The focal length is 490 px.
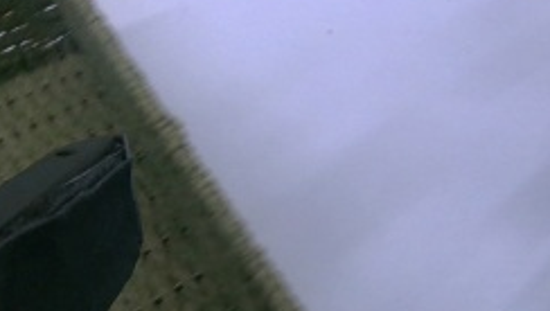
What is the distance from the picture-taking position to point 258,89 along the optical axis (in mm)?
306

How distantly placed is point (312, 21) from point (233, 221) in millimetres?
236

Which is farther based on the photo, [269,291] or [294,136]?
[294,136]

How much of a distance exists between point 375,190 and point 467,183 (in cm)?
5.2

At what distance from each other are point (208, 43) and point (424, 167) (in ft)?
0.530

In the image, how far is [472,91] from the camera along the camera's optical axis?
293 mm

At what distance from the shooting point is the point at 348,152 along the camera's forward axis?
0.906 ft

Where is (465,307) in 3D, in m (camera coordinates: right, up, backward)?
(0.092, -0.073, -0.224)

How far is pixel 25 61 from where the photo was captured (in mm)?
323

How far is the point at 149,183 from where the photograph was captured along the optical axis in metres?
0.268

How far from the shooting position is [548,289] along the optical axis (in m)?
0.225

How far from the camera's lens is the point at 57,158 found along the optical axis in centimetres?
8.7

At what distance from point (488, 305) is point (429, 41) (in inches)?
6.93

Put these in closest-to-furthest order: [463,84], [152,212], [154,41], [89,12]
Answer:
[89,12]
[152,212]
[463,84]
[154,41]

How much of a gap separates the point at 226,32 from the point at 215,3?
30 mm

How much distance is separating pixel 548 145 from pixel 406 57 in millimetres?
104

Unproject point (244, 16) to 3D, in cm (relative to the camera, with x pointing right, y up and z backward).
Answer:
(-1.9, 9.4, -34.1)

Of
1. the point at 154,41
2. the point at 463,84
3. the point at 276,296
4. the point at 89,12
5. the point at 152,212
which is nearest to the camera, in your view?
the point at 276,296

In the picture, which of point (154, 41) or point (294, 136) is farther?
point (154, 41)

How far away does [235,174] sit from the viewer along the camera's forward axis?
0.274 metres

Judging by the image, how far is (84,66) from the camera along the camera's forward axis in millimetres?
318

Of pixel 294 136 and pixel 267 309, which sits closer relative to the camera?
pixel 267 309

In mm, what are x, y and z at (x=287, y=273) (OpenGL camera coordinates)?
(7, -58, -240)
